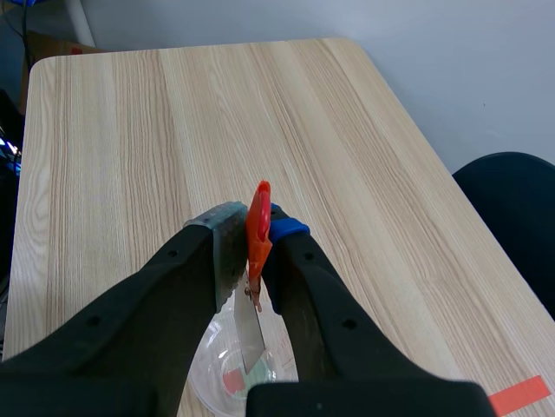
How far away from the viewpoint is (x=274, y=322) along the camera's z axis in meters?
0.370

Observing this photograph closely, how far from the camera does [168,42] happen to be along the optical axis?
786 millimetres

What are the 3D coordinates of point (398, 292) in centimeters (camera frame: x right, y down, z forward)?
(14.0, 10.4, 41.0)

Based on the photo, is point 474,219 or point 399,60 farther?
point 399,60

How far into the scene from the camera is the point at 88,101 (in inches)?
20.12

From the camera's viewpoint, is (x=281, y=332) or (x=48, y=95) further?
(x=48, y=95)

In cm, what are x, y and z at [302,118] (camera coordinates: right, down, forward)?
(3.2, -14.2, 54.9)

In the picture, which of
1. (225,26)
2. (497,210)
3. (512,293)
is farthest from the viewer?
(225,26)

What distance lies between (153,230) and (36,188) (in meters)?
0.163

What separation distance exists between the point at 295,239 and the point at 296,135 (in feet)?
1.451

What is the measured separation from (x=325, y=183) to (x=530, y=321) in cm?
30.8

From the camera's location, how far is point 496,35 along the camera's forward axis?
607 millimetres

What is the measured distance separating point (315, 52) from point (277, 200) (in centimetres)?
35.3

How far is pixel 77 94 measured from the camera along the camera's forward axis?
1.693 ft

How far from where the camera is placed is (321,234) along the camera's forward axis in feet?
1.439

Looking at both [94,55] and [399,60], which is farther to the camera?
[399,60]

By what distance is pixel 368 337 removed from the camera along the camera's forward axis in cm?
6.2

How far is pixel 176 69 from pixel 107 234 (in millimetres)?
318

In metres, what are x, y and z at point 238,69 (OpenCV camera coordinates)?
(-0.078, -0.239, 0.592)

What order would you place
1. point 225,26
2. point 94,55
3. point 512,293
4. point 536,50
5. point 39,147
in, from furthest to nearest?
point 225,26
point 536,50
point 94,55
point 39,147
point 512,293

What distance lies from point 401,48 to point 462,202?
1.178ft

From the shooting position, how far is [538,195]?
0.456m

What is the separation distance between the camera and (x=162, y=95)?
537 mm
